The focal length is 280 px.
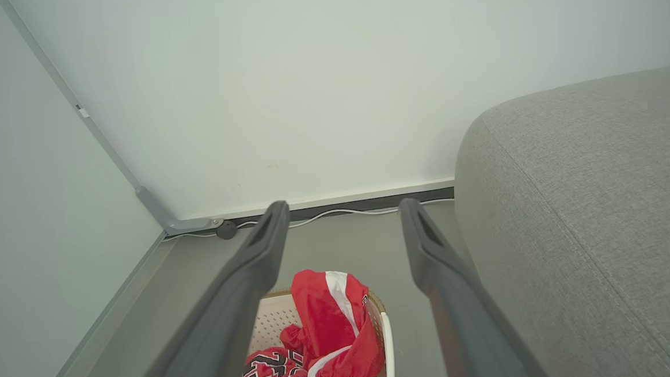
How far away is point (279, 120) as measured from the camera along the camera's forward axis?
0.666 meters

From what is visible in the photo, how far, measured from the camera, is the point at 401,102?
621mm

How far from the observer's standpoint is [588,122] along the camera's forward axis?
0.318 meters

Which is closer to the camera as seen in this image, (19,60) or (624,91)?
(624,91)

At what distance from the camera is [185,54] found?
1.937 feet

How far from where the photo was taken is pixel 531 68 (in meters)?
0.553

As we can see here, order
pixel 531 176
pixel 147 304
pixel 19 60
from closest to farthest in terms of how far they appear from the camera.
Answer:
pixel 531 176 < pixel 19 60 < pixel 147 304

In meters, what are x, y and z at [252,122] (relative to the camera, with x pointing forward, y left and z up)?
(0.674, 0.196, 0.157)

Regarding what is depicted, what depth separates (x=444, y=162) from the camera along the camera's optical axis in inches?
27.45

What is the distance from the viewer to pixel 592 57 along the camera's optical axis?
525mm

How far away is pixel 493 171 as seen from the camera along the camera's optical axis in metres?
0.369

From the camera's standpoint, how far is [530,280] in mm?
276

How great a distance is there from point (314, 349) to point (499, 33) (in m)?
0.646

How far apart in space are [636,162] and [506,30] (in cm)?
38.2

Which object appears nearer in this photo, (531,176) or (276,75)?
(531,176)

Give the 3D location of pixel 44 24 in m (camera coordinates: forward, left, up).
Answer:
(0.561, 0.617, 0.348)

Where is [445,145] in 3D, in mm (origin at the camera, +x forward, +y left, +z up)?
(673, -261, 101)

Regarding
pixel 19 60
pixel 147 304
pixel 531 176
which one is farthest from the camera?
pixel 147 304

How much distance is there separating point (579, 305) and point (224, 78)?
67.7cm

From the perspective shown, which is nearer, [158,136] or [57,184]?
[57,184]

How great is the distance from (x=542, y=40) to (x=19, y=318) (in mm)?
1099

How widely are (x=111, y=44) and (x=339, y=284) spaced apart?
0.678 meters

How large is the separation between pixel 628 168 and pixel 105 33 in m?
0.869
